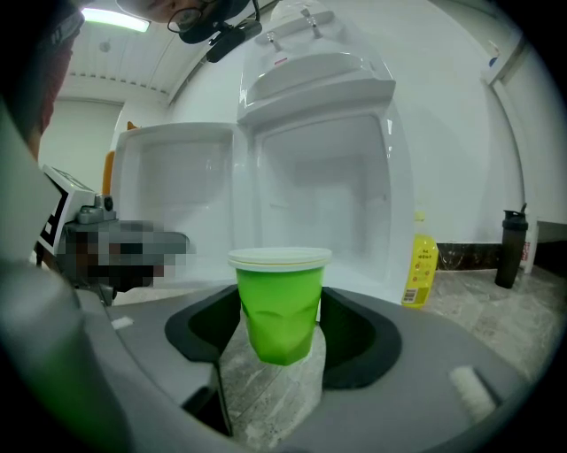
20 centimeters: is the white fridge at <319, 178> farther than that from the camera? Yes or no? Yes.
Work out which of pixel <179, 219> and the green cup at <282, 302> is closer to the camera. The green cup at <282, 302>.
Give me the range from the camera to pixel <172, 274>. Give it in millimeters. 237 millimeters.
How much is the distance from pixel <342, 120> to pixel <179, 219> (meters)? 0.370 meters.
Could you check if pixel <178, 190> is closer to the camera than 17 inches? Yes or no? Yes.
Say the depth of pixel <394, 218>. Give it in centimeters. 15.6 centimeters.
